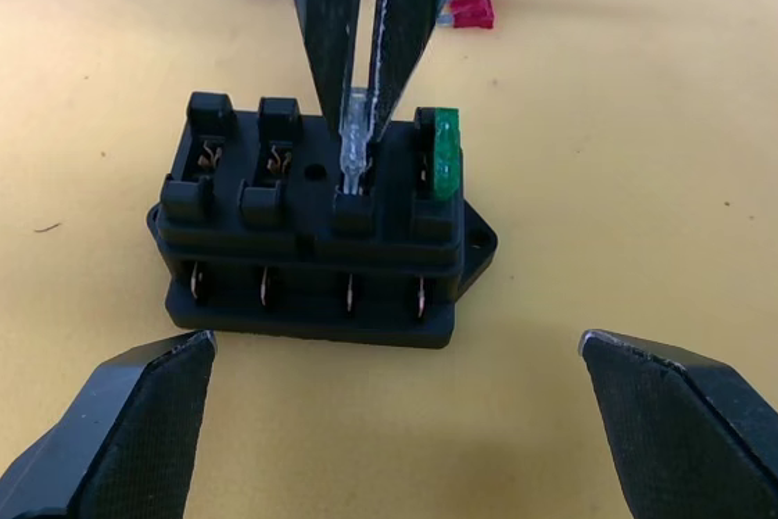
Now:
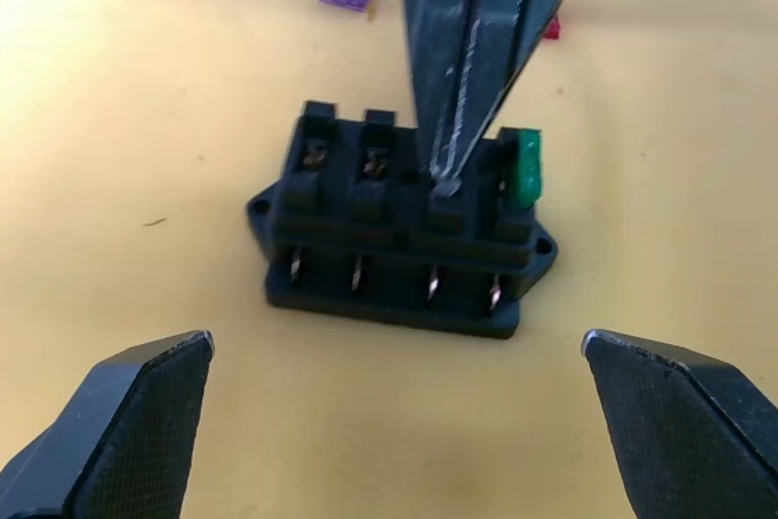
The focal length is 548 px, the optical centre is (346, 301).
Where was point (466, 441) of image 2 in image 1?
[394, 467]
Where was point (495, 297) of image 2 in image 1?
[421, 304]
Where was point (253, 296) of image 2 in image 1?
[160, 314]
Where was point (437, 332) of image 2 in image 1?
[362, 345]
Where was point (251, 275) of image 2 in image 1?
[157, 289]
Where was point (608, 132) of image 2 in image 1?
[542, 126]
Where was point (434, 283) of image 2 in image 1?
[350, 293]
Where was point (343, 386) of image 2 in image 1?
[259, 409]
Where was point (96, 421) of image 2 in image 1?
on the gripper
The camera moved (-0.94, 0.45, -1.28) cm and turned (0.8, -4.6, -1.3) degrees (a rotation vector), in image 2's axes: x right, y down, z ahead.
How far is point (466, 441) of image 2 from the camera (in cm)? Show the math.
Same point in image 1: (394, 467)
Lens distortion: small
With the camera's turn undone = (394, 467) rotated by (-0.8, 4.6, 1.3) degrees = (435, 479)
Parallax in y = 479 - 441 = 38 px
Pixels from centre = 479 - 301 = 178 px
Depth = (focal length * move down - pixels from centre * move ahead) / parallax = (548 * 0.45 - 178 * (-1.28)) / 38 = (246.6 - (-227.84)) / 38 = 474.44 / 38 = 12.5 cm
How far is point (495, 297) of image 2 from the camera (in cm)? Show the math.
Same point in image 1: (421, 304)
Lens distortion: small
With the camera's turn undone = (421, 304) rotated by (-0.8, 4.6, 1.3) degrees = (466, 314)
Parallax in x = 466 - 495 = -29 px
Pixels from centre = 466 - 346 = 120 px
Depth = (focal length * move right - pixels from centre * move ahead) / parallax = (548 * (-0.94) - 120 * (-1.28)) / (-29) = (-515.12 - (-153.6)) / (-29) = -361.52 / (-29) = 12.5 cm
